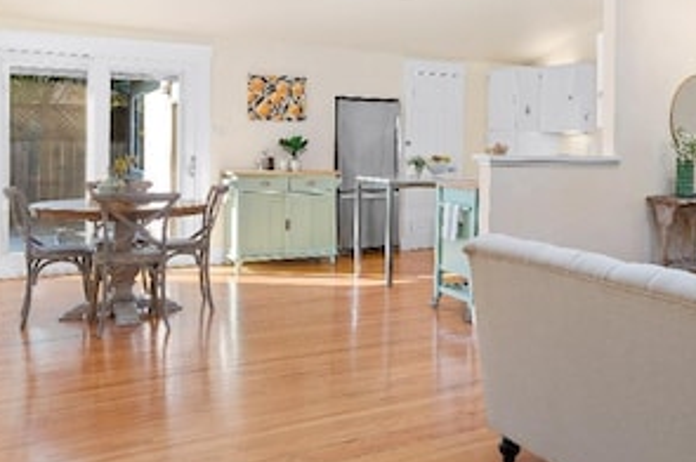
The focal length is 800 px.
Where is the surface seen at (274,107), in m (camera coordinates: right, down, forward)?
(-0.72, -1.26, 8.15)

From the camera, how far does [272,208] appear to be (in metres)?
7.82

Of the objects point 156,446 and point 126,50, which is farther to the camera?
point 126,50

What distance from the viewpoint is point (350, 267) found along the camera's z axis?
7.80 meters

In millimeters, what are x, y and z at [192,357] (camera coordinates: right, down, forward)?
(-829, 674, 4560)

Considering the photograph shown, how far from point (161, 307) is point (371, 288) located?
1.87 metres

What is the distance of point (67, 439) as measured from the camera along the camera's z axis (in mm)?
3392

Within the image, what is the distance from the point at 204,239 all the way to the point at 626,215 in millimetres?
3003

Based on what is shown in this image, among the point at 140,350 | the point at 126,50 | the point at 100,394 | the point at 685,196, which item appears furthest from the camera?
the point at 126,50

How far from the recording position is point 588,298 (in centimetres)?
238

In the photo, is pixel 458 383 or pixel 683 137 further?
pixel 683 137

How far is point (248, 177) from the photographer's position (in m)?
7.72

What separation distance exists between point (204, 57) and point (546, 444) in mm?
5949

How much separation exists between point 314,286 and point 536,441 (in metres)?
4.13

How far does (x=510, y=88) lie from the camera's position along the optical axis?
8.99 meters

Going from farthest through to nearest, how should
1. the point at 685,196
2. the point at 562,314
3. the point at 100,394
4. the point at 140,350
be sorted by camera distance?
the point at 685,196, the point at 140,350, the point at 100,394, the point at 562,314

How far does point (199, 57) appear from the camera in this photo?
7.75 meters

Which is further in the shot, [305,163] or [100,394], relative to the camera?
[305,163]

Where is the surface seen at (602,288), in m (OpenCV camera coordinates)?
(0.75, 0.17, 2.31)

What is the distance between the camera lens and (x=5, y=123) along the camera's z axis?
7.18 m

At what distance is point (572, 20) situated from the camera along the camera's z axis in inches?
326

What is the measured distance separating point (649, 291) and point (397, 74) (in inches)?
271

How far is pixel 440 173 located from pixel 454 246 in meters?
2.94
